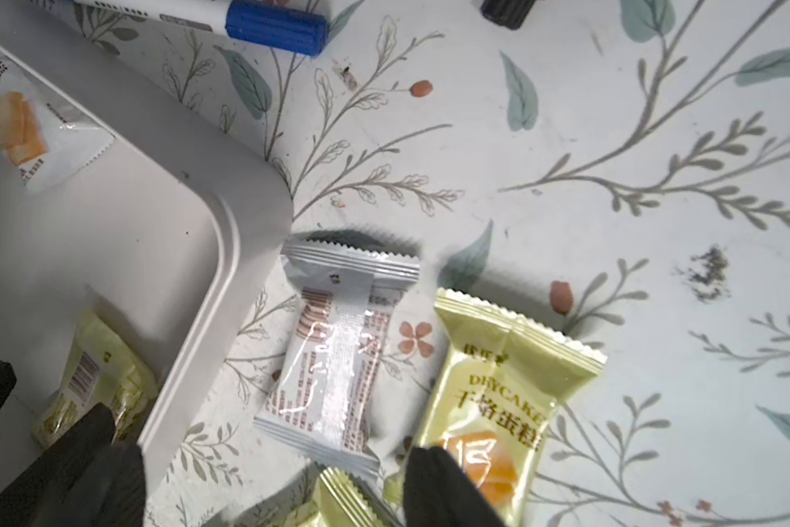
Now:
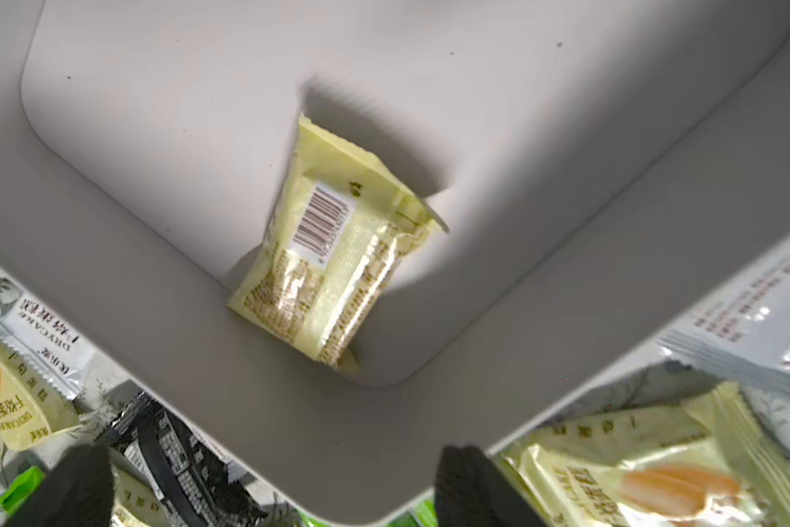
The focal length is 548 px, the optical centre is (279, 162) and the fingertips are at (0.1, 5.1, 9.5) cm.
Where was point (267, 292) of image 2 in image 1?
[51, 423]
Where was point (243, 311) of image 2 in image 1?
[37, 435]
